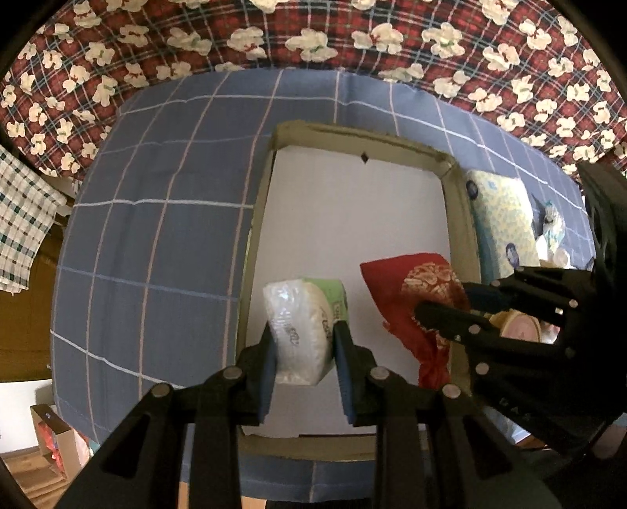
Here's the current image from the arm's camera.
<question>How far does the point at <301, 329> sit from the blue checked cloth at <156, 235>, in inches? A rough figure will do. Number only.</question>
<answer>8</answer>
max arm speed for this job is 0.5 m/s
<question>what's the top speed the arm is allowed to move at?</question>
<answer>the arm can go up to 0.5 m/s.</answer>
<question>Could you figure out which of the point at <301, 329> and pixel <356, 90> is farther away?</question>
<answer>pixel <356, 90></answer>
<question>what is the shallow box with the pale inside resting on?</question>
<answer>it's resting on a blue cloth with a pattern of light lines.</answer>
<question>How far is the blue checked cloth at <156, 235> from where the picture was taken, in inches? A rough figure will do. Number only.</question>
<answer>8</answer>
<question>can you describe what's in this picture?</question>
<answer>a wrist view shows black gripper fingers around a white plastic-wrapped package over a shallow box that also holds a red pouch, on a table with a blue checked cloth, with a red plaid floral fabric behind and another black gripper on the right.</answer>
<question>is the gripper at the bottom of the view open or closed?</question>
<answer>partly open, around a white package</answer>
